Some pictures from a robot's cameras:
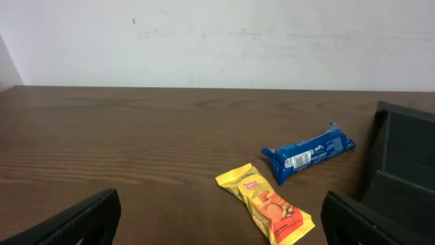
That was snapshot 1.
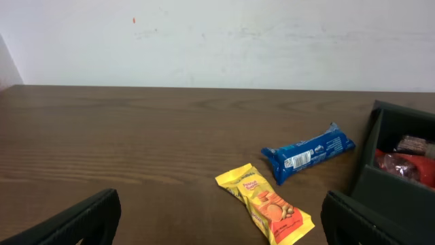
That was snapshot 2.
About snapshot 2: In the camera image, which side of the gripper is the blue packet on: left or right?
right
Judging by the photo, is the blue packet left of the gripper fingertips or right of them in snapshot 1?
right
